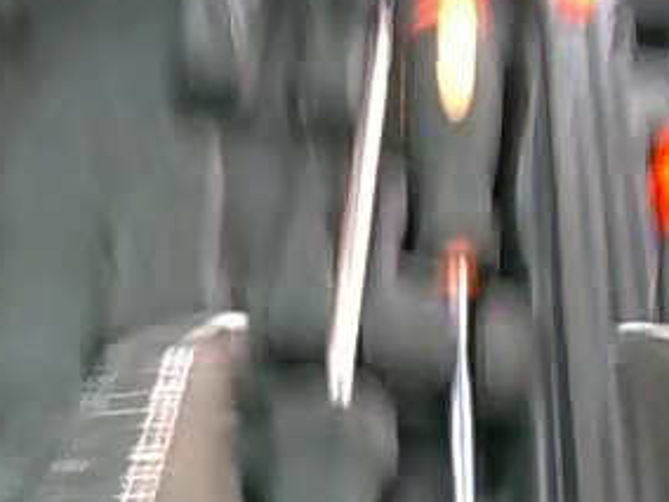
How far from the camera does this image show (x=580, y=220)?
0.197 meters

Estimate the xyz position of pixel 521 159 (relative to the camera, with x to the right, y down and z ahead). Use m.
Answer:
(0.042, -0.021, 0.210)

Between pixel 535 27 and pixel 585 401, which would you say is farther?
pixel 535 27

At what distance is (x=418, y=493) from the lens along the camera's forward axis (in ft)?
0.525

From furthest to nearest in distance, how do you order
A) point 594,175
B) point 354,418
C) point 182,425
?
1. point 594,175
2. point 354,418
3. point 182,425

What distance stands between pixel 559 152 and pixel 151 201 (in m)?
0.090

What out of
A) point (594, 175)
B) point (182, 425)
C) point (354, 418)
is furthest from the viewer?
point (594, 175)

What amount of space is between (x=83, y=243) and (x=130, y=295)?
0.022 m

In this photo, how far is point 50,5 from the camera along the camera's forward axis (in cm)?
22.2

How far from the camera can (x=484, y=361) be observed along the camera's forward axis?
0.588 ft

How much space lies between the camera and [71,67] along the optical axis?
216 millimetres

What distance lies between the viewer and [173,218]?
7.44 inches

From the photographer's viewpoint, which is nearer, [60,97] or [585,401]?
[585,401]

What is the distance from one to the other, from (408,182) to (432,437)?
0.063m

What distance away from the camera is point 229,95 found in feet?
0.712

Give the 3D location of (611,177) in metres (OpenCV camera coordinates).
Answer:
(0.062, -0.016, 0.208)

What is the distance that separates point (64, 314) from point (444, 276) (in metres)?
0.075

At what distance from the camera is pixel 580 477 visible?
0.527 feet

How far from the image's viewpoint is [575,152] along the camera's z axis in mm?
211

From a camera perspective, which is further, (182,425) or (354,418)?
(354,418)

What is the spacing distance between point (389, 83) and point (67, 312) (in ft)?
0.308

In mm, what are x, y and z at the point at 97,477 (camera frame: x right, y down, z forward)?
(-17, 16, 67)

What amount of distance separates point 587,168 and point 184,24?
3.93 inches
